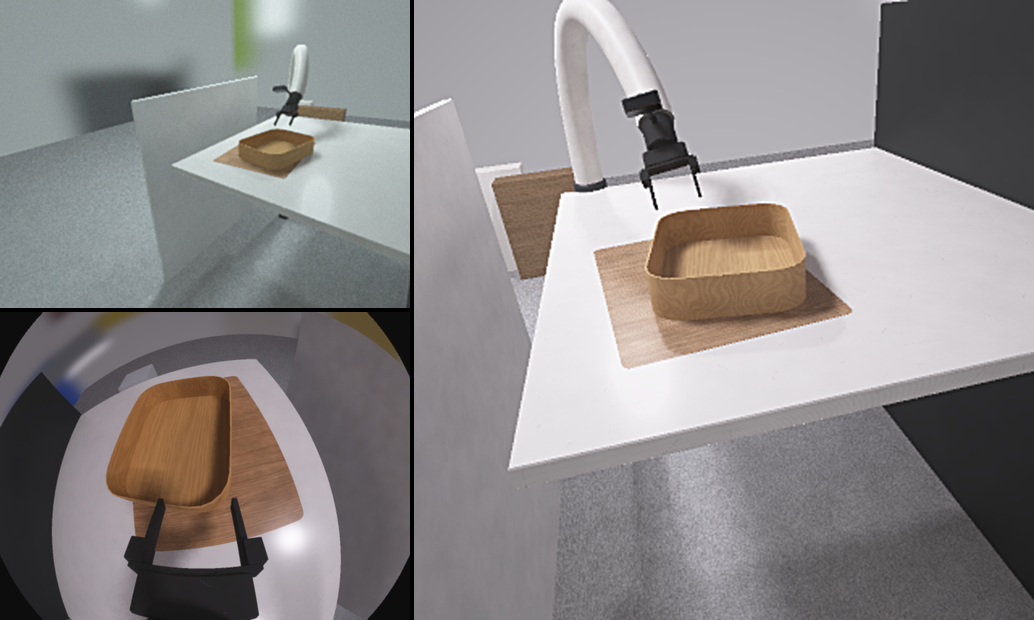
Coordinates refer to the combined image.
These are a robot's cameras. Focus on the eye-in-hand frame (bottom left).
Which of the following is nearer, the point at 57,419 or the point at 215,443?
the point at 215,443

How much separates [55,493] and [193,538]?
641 mm

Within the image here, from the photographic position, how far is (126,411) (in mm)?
405

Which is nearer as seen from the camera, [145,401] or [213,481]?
[213,481]

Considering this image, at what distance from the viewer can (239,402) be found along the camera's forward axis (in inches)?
12.77

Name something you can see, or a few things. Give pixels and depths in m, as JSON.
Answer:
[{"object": "bin", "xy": [176, 446], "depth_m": 0.297}]

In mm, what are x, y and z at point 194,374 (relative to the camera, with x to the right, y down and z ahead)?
(-38, -328, 421)

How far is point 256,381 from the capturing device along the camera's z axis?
1.161ft

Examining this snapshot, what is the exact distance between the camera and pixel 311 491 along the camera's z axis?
0.211 meters

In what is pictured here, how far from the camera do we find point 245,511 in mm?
223

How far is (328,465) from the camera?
390mm

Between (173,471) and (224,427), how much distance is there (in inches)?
5.68

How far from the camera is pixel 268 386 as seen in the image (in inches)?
13.31

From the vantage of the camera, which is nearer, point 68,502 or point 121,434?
point 121,434

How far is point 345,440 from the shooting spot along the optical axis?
0.277 meters

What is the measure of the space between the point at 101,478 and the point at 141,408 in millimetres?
221

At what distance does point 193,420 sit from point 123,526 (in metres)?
0.293

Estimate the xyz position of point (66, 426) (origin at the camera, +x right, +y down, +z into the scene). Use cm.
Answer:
(-69.8, -19.6, 43.3)
